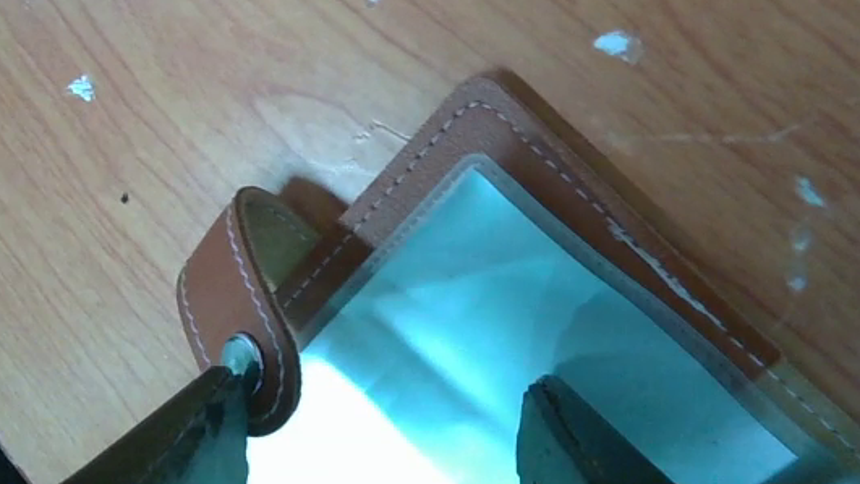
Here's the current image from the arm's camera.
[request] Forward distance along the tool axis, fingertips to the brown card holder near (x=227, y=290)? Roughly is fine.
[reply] 1 cm
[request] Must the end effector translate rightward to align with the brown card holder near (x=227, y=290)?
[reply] No
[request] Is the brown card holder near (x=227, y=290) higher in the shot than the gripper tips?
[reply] Yes
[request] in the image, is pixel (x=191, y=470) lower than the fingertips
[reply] Yes
